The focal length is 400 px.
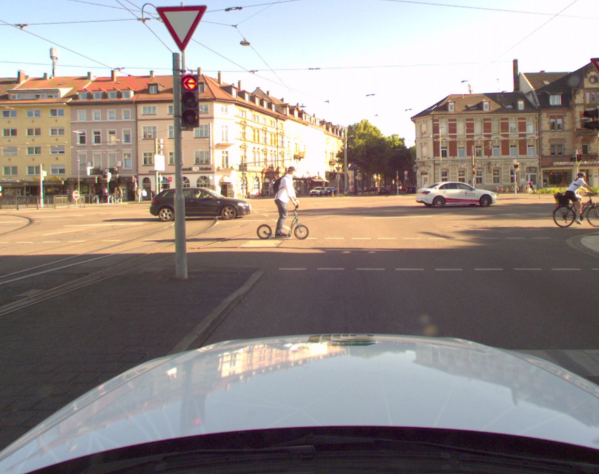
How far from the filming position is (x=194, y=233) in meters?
12.6

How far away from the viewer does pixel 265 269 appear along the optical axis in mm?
7161

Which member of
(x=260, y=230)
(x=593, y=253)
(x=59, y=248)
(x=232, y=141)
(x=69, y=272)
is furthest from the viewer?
(x=232, y=141)

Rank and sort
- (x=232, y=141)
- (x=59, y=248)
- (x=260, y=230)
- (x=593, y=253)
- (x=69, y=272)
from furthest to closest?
(x=232, y=141), (x=260, y=230), (x=59, y=248), (x=593, y=253), (x=69, y=272)

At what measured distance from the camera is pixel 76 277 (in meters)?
6.94

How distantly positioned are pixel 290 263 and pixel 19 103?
224 ft

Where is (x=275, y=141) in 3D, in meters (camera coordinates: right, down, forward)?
(-4.18, -17.38, 72.45)

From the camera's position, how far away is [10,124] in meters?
61.0

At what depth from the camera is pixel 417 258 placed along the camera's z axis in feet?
25.8

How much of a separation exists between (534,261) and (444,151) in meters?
57.7

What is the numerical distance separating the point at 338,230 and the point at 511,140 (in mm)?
51977

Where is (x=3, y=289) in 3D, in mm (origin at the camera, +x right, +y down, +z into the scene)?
(-4142, 688, 6257)

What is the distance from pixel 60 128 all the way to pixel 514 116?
6574 cm

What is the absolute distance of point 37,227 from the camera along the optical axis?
54.1 ft

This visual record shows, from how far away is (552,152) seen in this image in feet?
174

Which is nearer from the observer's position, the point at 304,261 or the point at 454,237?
the point at 304,261

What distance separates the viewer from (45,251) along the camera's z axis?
9.96 meters

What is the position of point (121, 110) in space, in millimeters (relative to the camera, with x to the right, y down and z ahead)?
(-25610, -18352, 59041)

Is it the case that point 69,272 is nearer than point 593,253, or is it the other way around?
point 69,272

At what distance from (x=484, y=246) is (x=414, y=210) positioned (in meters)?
10.5

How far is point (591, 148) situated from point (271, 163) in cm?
5007

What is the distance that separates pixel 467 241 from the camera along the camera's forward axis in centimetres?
985

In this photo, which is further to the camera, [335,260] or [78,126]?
[78,126]
